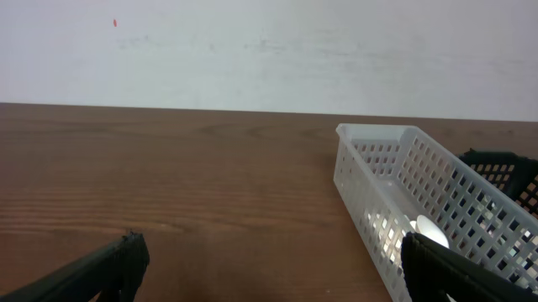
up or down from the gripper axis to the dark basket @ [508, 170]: down
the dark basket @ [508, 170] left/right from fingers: right: 34 centimeters
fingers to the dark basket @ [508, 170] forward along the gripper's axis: 26 centimeters
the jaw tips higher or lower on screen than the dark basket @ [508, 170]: lower
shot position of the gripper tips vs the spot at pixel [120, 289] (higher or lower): higher
